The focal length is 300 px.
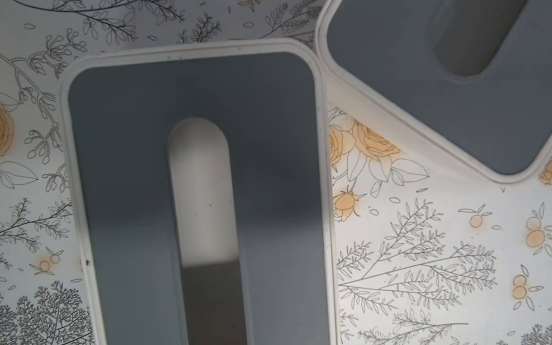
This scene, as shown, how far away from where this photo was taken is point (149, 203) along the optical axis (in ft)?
0.498

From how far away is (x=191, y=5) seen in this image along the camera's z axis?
20.0cm

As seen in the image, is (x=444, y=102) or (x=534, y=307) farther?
(x=534, y=307)

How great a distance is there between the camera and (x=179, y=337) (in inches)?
6.20

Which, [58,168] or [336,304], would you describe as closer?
[336,304]

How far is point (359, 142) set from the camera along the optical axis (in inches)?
7.89

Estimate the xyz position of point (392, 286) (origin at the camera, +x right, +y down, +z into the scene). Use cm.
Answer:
(8.1, 7.5, 20.6)

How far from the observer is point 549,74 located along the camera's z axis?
5.37 inches

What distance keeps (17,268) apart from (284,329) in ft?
0.639

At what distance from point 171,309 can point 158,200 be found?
2.10 inches

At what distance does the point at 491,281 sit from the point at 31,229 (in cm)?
31.9

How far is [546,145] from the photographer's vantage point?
0.138m

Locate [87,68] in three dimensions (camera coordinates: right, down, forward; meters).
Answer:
(-0.087, -0.045, 0.148)

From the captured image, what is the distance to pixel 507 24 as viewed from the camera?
0.450ft

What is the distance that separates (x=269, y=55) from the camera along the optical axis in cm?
14.3

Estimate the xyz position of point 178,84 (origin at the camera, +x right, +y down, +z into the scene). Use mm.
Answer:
(-45, -38, 147)

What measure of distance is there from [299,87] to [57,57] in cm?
16.6

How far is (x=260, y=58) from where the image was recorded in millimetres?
144

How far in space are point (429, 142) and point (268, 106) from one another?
0.078 meters

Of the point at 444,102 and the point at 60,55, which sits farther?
the point at 60,55

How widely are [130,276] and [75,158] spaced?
0.197 feet
